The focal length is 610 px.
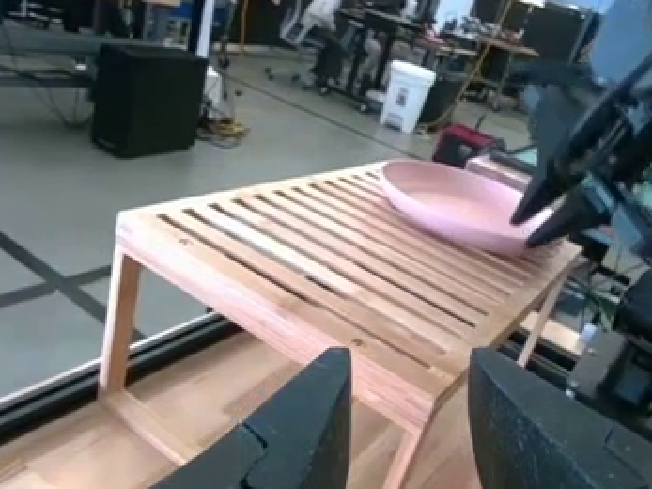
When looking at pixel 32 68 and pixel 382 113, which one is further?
pixel 382 113

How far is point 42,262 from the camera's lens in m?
2.263

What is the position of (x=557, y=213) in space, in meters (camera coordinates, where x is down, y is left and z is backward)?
(-0.025, -0.188, -0.486)

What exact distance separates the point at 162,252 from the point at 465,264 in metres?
0.244

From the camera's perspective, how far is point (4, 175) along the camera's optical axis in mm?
2870

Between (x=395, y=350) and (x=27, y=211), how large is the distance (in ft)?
8.540

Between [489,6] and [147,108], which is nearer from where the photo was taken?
[147,108]

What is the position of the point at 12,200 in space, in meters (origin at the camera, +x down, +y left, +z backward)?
(-0.186, 1.332, -2.671)

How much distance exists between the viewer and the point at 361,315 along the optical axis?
38.2cm

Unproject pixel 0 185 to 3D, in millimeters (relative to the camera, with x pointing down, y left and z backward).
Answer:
(-259, 1435, -2781)

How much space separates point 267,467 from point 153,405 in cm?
48.0

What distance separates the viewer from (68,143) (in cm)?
345.7

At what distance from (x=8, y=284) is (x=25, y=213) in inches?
23.49

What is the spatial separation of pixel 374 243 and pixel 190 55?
338.0 cm

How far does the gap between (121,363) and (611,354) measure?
547mm

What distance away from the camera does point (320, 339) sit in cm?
35.4

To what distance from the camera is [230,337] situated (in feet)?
2.066

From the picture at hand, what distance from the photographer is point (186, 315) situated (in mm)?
2146

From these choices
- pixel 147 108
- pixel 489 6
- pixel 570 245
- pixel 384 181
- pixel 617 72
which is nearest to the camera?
pixel 617 72

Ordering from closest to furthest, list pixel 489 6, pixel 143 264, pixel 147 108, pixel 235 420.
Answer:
pixel 143 264
pixel 235 420
pixel 147 108
pixel 489 6

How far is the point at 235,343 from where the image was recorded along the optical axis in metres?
0.621

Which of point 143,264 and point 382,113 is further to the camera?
point 382,113

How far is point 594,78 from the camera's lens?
413mm
